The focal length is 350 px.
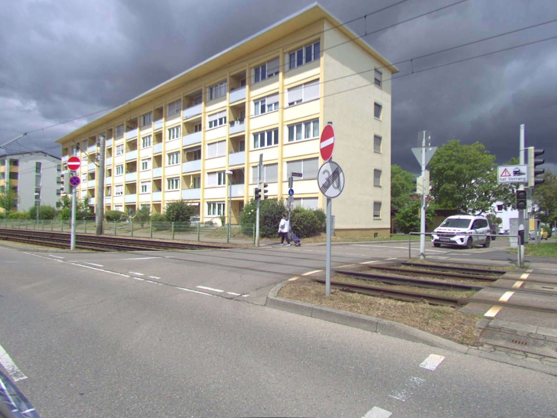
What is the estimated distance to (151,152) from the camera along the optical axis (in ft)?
129

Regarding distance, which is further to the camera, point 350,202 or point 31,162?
point 31,162

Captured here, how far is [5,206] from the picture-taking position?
64940 millimetres

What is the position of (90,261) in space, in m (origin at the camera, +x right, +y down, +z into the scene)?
(-6.10, 1.65, 11.19)

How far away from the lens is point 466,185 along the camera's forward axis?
4995 cm

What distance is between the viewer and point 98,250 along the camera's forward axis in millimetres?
14725

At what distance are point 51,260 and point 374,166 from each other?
2278cm

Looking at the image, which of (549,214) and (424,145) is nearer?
(424,145)

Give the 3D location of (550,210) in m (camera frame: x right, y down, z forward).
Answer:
(46.70, 0.27, 60.16)

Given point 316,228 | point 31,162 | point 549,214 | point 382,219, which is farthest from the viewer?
point 31,162

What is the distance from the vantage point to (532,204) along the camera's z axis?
59.0 meters

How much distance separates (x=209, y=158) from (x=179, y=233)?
817cm

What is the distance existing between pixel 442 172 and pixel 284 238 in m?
40.5

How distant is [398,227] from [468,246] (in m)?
29.5

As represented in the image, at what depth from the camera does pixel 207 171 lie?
32.1 m

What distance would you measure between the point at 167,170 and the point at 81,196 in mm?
27964

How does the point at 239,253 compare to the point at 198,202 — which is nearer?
the point at 239,253

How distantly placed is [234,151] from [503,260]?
74.3ft

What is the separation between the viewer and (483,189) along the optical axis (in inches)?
1933

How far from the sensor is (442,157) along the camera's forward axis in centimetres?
5099

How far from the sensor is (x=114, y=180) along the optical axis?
47.0 m

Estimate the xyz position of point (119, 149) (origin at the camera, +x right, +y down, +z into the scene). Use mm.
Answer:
(-21443, -7777, 46570)

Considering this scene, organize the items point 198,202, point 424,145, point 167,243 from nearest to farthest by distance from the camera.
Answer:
1. point 424,145
2. point 167,243
3. point 198,202
